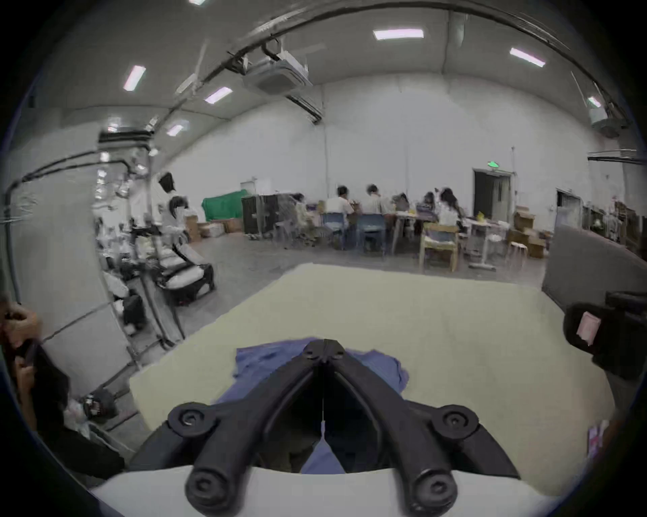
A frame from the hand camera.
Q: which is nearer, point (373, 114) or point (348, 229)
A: point (348, 229)
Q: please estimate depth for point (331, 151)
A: 570 centimetres
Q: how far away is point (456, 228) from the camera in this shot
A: 227 centimetres
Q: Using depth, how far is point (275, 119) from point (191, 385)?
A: 815 centimetres
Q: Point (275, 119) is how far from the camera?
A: 596 centimetres
